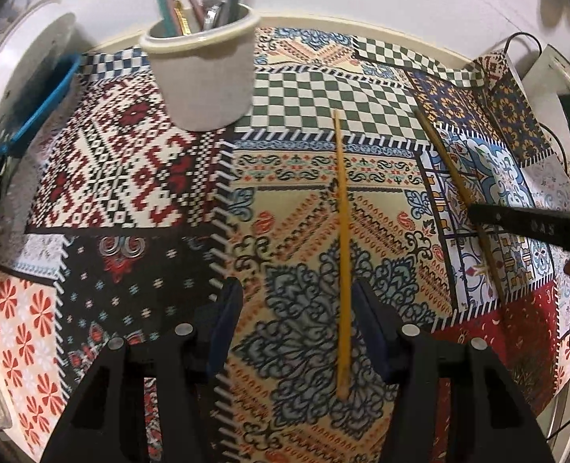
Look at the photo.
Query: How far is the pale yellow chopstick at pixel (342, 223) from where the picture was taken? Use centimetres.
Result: about 16.8 cm
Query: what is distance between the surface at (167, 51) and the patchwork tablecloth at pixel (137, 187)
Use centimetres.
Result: about 10.6 cm
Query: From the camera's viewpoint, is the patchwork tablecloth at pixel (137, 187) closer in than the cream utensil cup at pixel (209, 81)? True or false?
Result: false
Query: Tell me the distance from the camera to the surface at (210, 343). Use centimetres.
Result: about 7.3 cm
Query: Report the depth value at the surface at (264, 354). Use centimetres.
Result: about 13.4 cm
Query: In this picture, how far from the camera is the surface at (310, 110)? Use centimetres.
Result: about 20.8 cm
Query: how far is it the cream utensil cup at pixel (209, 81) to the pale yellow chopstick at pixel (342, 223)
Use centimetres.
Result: about 14.0 cm
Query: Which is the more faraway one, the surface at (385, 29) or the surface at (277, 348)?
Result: the surface at (385, 29)
